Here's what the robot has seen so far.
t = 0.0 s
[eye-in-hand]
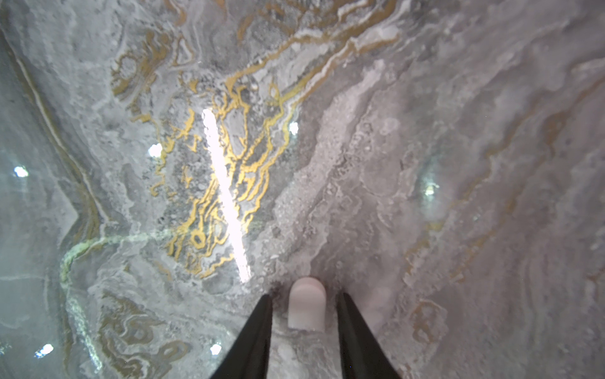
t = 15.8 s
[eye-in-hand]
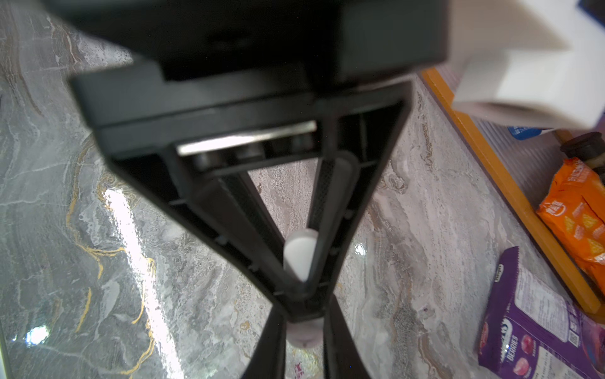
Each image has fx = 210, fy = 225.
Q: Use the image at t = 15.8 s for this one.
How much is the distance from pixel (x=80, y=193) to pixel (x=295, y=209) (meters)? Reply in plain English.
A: Going straight from pixel (x=80, y=193) to pixel (x=295, y=209) covers 0.208 meters.
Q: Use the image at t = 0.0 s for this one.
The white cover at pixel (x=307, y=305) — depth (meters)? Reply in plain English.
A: By my estimate, the white cover at pixel (x=307, y=305) is 0.091 meters from the camera.
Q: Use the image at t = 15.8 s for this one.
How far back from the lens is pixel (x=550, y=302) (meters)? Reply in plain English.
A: Along the camera's viewing axis, pixel (x=550, y=302) is 0.245 meters out.
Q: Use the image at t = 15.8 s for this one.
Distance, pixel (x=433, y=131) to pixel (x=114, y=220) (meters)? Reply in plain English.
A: The distance of pixel (x=433, y=131) from pixel (x=114, y=220) is about 0.406 meters.
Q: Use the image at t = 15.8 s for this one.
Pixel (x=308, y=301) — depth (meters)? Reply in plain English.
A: Along the camera's viewing axis, pixel (x=308, y=301) is 0.083 meters out.
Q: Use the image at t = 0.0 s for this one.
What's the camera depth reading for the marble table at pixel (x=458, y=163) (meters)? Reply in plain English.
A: The marble table at pixel (x=458, y=163) is at a depth of 0.079 meters.
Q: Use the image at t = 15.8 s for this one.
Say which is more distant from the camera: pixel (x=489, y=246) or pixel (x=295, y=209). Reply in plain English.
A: Of pixel (x=489, y=246) and pixel (x=295, y=209), the camera is farther from pixel (x=489, y=246).
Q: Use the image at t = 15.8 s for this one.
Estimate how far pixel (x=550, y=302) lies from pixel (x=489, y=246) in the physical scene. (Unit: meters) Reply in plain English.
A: The distance separating pixel (x=489, y=246) and pixel (x=550, y=302) is roughly 0.074 meters.
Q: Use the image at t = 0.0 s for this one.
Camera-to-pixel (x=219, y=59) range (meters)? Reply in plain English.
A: Looking through the camera, pixel (x=219, y=59) is about 0.077 meters away.
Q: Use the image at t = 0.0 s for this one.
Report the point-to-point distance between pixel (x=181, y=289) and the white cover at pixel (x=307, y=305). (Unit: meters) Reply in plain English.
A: Straight-line distance, pixel (x=181, y=289) to the white cover at pixel (x=307, y=305): 0.060 meters.
